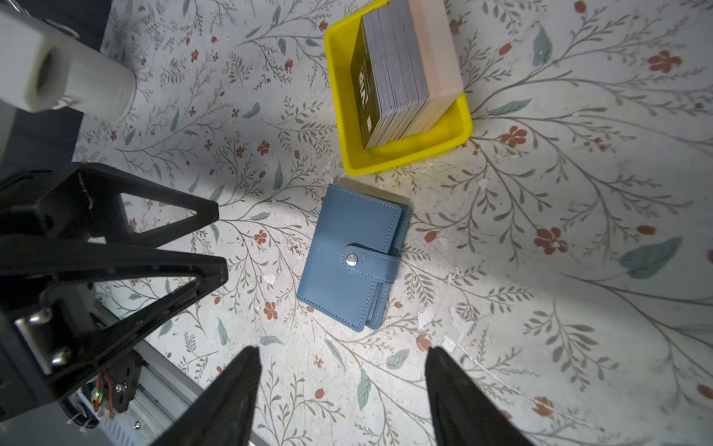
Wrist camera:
TCP to the card holder @ column 362, row 225 along tool axis (millimeters): 132
side shift to align with the card holder @ column 362, row 225 (millimeters; count right as positive): +13
